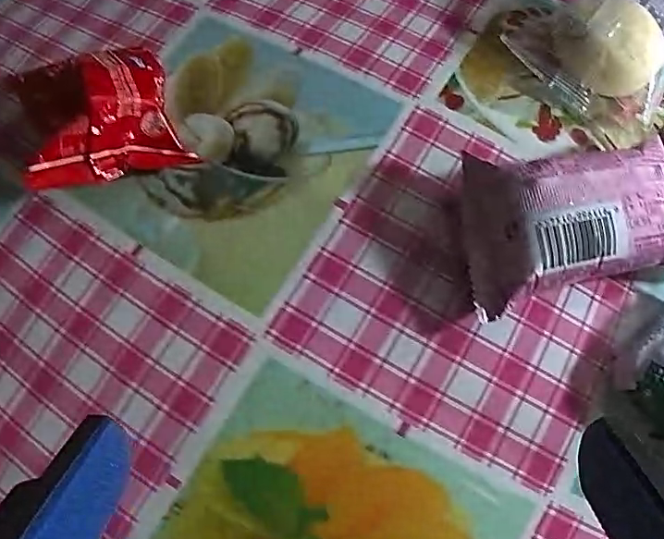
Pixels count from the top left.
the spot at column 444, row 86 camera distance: 250 mm
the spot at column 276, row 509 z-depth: 182 mm
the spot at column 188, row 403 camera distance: 195 mm
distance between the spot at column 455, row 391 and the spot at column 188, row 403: 96 mm
